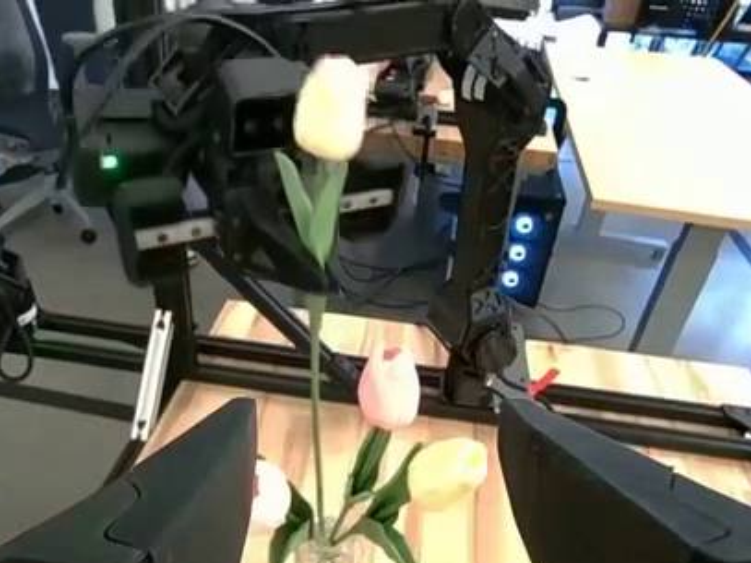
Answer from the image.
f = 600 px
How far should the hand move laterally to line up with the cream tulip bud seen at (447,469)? Right 41 millimetres.
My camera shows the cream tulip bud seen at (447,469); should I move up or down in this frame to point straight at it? Down.
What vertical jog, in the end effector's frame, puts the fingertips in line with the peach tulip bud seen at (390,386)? Down 71 millimetres.
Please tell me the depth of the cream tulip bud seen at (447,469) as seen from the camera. 279 millimetres.
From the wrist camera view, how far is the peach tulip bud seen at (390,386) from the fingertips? 178 millimetres.
